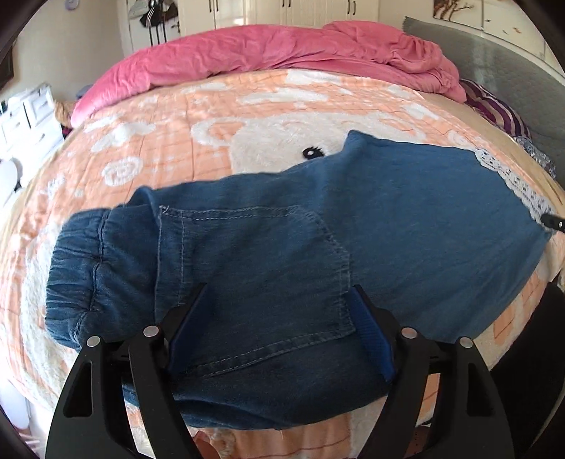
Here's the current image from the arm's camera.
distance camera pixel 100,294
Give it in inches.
Approx. 3.2 inches
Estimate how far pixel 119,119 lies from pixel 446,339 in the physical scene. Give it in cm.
Approx. 60.5 centimetres
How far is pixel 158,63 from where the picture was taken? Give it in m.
Approx. 0.494 metres
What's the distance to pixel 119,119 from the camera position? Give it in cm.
Approx. 33.7 centimetres
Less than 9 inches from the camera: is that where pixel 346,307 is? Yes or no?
Yes
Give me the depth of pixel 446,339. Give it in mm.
Approx. 96 millimetres
